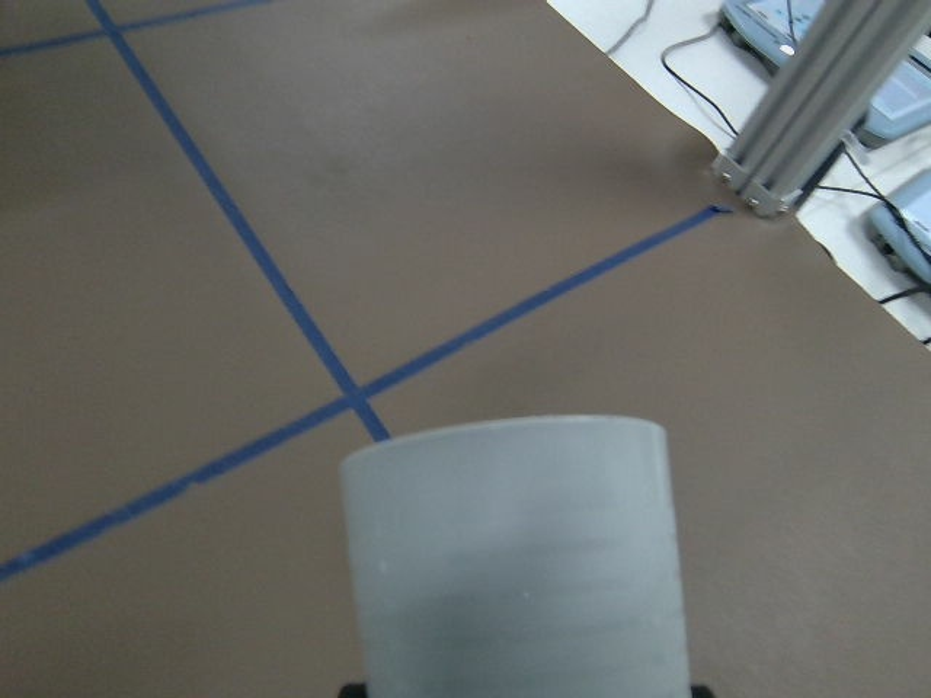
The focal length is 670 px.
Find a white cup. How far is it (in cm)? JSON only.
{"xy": [515, 559], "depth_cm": 11.1}
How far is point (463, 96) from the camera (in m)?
0.58
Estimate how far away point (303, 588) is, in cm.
34.9
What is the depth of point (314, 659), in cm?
33.2
